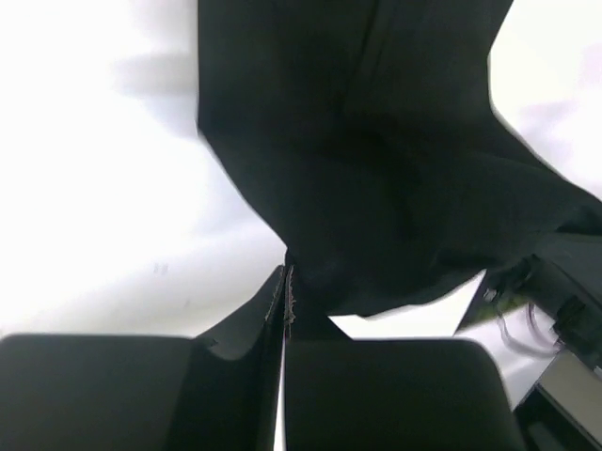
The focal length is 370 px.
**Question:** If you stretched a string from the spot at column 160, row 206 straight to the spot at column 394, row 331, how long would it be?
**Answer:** approximately 12 inches

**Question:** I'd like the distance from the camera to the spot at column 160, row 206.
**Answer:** approximately 9 inches

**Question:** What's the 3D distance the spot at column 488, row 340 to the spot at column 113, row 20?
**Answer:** approximately 23 inches

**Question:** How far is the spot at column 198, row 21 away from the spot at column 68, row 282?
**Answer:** approximately 7 inches

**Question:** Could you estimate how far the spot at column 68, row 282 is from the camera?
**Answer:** approximately 9 inches

